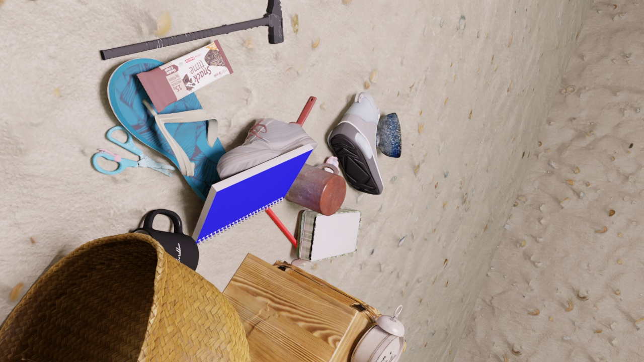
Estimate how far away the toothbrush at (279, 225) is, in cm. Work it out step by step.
Edge pixels: (266, 208), (297, 246)
Real size parallel to the image plane ≈ 10.5 cm
Size in pixels = √((297 - 266)² + (246 - 208)²) = 49 px
Focal length ≈ 460 px
Distance = focal length × real size / size in pixels = 460 × 10.5 / 49 = 98.6 cm
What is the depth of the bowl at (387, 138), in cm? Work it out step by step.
Edge pixels: (393, 112), (392, 157)
Real size parallel to the image plane ≈ 11.4 cm
Size in pixels = √((393 - 392)² + (157 - 112)²) = 45 px
Distance = focal length × real size / size in pixels = 460 × 11.4 / 45 = 116.5 cm
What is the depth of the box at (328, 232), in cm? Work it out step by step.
Edge pixels: (297, 235), (358, 235)
Real size parallel to the image plane ≈ 14.5 cm
Size in pixels = 358 - 297 = 61 px
Distance = focal length × real size / size in pixels = 460 × 14.5 / 61 = 109.3 cm
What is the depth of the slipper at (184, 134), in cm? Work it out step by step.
Edge pixels: (111, 74), (219, 179)
Real size parallel to the image plane ≈ 23.0 cm
Size in pixels = √((219 - 111)² + (179 - 74)²) = 151 px
Distance = focal length × real size / size in pixels = 460 × 23.0 / 151 = 70.1 cm
